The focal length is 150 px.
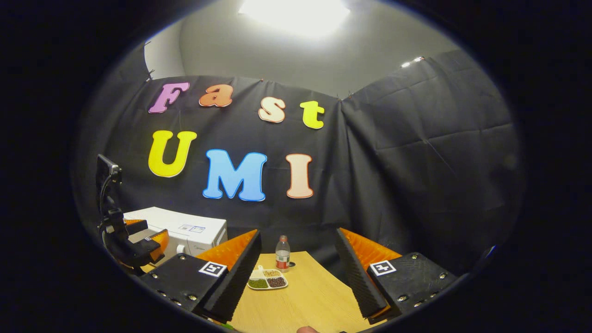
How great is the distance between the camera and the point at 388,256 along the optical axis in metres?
0.077

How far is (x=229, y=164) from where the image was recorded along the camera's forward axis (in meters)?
0.744

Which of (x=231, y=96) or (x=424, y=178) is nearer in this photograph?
(x=424, y=178)

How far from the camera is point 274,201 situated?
31.20 inches

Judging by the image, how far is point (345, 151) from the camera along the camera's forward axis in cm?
98.7

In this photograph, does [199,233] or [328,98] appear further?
[328,98]

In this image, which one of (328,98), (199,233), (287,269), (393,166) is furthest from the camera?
(328,98)

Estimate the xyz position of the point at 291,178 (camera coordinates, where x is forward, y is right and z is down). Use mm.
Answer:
(855, -36, 62)

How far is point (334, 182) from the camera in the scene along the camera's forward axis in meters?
0.937

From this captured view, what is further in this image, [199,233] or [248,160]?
[248,160]

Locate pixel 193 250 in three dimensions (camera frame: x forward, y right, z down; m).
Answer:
(0.288, -0.305, 0.271)

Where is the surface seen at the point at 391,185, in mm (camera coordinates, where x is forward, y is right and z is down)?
(709, 528, 104)

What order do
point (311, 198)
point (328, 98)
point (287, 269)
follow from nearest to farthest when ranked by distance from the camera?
point (287, 269), point (311, 198), point (328, 98)

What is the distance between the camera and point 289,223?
0.793m

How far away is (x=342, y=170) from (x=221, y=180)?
0.744 m

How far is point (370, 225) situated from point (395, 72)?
1.149m

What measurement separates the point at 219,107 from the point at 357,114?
0.950m

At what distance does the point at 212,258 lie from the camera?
0.078m

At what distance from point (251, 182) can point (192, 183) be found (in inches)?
13.37

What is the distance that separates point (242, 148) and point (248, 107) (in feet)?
1.089

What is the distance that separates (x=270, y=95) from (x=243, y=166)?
0.609 metres

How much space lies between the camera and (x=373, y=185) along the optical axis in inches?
31.58

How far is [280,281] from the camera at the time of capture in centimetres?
40.1
